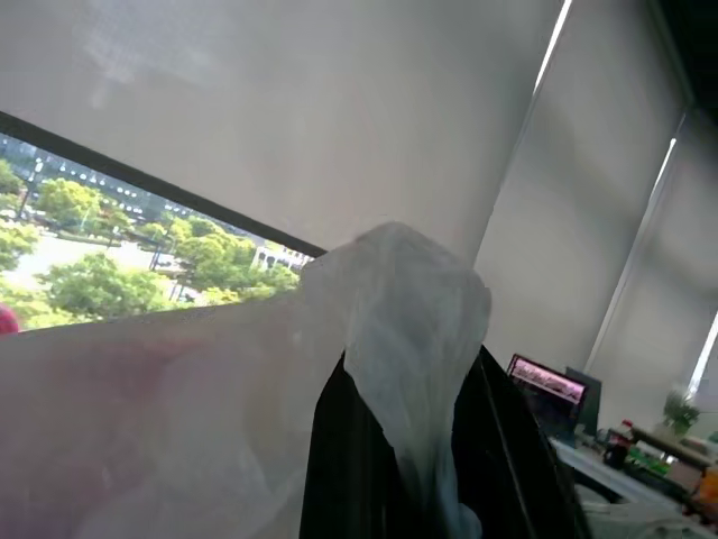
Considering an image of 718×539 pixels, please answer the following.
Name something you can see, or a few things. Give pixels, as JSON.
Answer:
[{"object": "film", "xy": [411, 326]}]

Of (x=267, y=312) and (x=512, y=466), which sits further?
(x=267, y=312)

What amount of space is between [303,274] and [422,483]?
6.6 cm

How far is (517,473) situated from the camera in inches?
2.34

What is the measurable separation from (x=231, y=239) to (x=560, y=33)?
4.184 feet

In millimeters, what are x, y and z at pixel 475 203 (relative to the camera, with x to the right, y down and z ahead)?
(346, -199, 1345)

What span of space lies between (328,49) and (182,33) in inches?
11.59

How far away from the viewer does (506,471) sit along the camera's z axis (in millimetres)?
60

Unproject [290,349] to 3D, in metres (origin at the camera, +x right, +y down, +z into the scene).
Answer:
(-0.019, 0.021, 0.117)

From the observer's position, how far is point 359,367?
6.5cm

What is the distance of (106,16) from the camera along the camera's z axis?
0.669 m

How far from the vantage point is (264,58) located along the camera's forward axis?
831mm

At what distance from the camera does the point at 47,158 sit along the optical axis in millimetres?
673

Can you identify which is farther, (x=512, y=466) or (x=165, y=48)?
(x=165, y=48)

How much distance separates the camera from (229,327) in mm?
128

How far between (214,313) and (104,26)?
0.751 metres

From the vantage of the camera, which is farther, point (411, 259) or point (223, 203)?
point (223, 203)

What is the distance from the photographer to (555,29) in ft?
4.525
